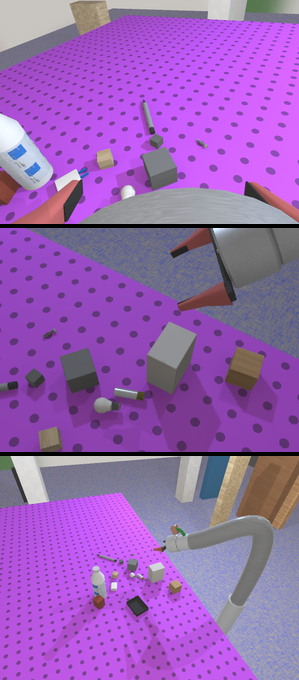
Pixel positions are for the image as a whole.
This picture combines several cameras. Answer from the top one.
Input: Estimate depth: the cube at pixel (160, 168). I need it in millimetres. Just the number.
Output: 325
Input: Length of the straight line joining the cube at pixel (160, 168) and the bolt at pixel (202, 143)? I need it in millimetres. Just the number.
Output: 130
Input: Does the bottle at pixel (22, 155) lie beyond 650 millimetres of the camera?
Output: No
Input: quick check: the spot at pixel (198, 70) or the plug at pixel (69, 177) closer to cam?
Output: plug at pixel (69, 177)
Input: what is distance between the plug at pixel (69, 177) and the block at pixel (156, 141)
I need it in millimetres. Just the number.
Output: 185
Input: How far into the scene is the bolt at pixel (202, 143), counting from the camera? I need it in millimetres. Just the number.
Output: 408
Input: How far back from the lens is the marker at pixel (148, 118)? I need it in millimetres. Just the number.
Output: 478
